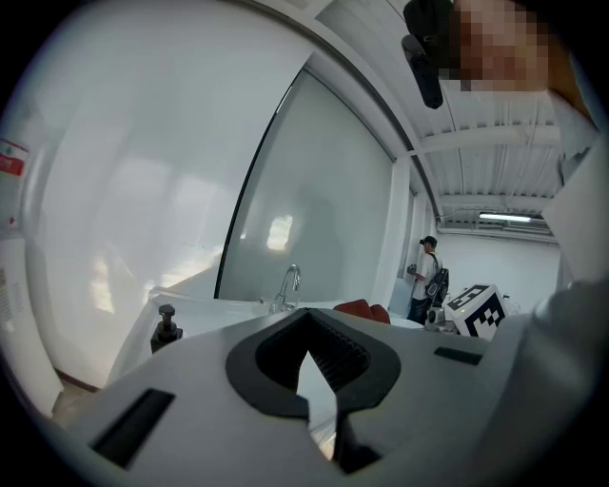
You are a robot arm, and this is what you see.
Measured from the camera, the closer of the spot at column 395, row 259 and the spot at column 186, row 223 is the spot at column 186, row 223.
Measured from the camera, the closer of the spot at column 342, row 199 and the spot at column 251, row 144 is the spot at column 251, row 144.
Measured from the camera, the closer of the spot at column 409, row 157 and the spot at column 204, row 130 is the spot at column 204, row 130.
